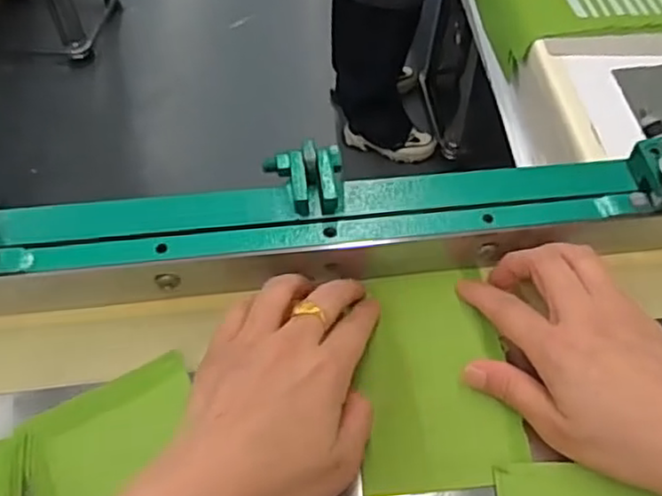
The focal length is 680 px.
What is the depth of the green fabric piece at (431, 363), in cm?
37.5
